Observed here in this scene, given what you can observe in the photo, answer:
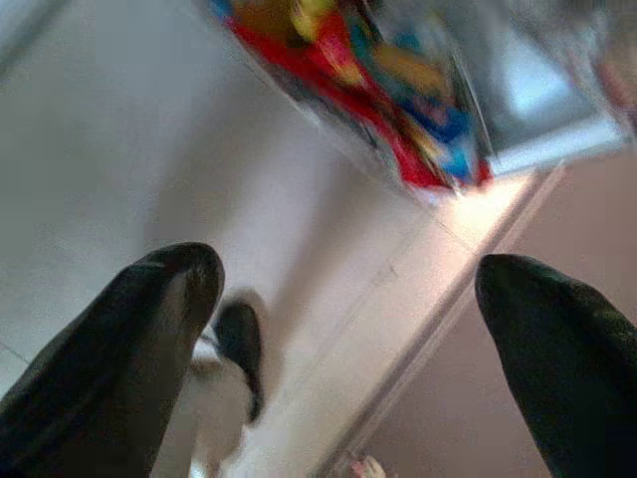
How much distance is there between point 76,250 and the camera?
24.71 inches

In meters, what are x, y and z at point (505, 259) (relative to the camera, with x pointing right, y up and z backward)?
(0.042, -0.006, -0.092)

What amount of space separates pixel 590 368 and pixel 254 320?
2.053ft

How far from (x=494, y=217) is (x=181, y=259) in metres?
0.701

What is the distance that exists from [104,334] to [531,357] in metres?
0.078

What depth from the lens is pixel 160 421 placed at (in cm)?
7.5

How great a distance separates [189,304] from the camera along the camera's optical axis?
0.084 metres

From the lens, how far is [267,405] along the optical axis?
671mm

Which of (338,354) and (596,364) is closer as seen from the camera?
(596,364)

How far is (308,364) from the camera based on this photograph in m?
0.677

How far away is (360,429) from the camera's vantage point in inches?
26.30

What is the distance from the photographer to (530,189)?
27.63 inches

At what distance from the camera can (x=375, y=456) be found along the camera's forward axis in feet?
2.242

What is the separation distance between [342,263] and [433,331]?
7.58 inches

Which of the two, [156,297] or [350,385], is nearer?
[156,297]

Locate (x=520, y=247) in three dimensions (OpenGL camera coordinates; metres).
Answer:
(0.351, -0.023, -0.703)

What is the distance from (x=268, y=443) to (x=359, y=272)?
32.4 centimetres

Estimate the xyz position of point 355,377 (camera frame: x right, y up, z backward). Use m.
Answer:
(0.062, -0.243, -0.683)

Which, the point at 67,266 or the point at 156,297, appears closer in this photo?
the point at 156,297

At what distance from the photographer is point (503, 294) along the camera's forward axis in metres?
0.092
